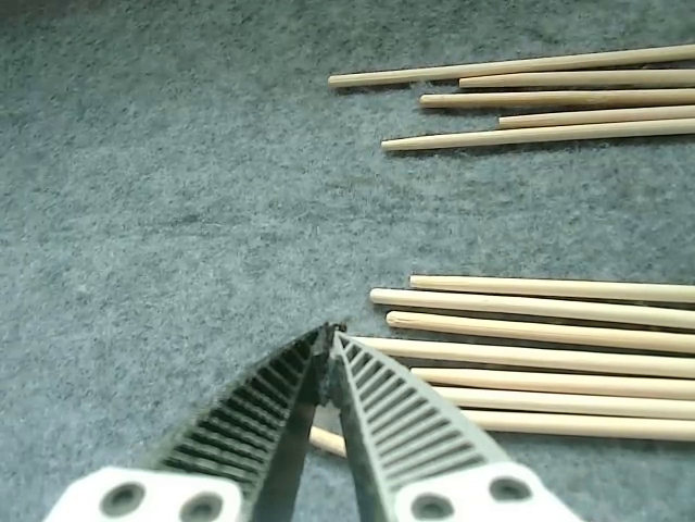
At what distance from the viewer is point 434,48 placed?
242mm

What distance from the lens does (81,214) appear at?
0.249 metres

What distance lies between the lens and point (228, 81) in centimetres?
26.9

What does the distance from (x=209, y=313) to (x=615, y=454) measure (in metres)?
0.153

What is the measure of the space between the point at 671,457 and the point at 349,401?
10.5cm

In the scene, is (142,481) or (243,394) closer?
(142,481)

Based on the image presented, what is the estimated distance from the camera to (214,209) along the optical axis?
0.228 meters

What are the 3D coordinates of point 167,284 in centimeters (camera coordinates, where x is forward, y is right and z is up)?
(21.5, -7.9, -1.0)

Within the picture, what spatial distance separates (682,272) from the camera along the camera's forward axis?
0.540 feet

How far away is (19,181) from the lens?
0.273 meters

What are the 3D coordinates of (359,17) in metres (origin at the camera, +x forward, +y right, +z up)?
(0.267, 0.007, 0.132)

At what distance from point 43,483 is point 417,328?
15.3 centimetres

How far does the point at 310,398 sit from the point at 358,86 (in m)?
0.173

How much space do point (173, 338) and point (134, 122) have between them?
0.452 feet

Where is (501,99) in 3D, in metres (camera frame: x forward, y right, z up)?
(0.211, 0.066, 0.069)

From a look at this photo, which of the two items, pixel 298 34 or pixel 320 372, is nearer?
pixel 320 372

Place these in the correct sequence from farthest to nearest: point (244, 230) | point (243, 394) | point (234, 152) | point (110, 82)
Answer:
1. point (110, 82)
2. point (234, 152)
3. point (244, 230)
4. point (243, 394)

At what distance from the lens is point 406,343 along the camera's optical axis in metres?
0.173

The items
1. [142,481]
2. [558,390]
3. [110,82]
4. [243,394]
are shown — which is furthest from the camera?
[110,82]

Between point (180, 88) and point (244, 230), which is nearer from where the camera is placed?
point (244, 230)

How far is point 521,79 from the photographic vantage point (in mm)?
214

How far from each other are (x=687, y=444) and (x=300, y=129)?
0.194 metres

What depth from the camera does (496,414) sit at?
0.510ft
